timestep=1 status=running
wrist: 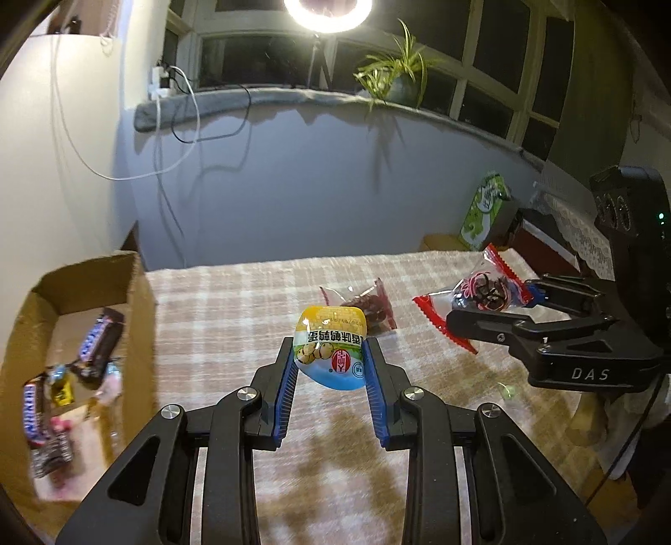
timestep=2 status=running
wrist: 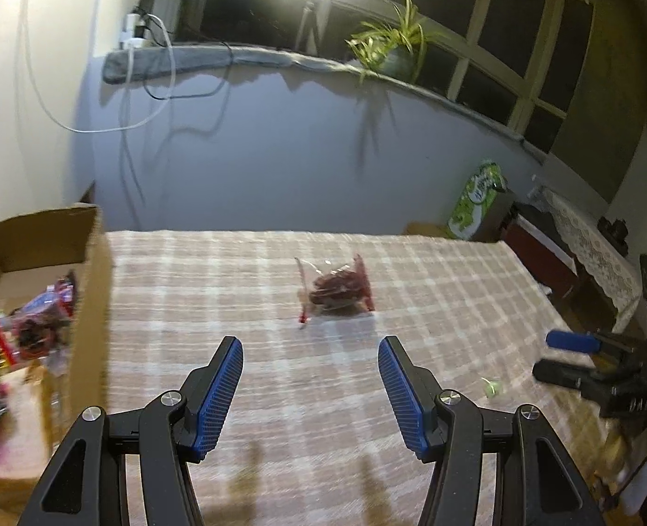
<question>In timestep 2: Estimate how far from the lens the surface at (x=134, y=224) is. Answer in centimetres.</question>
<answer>about 66.5 cm</answer>
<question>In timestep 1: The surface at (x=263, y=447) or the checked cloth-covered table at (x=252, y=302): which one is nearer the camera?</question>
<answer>the surface at (x=263, y=447)</answer>
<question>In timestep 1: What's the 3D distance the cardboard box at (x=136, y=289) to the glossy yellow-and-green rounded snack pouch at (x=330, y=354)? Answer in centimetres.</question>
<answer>about 17.8 cm</answer>
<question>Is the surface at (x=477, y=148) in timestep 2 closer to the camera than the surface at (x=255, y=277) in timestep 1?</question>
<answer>no</answer>
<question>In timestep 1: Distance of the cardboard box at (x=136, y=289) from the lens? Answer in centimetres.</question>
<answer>about 17.3 cm</answer>
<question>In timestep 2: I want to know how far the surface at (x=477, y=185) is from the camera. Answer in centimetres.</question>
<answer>about 83.7 cm</answer>
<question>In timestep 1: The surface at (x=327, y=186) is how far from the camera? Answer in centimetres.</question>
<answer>about 69.4 cm</answer>
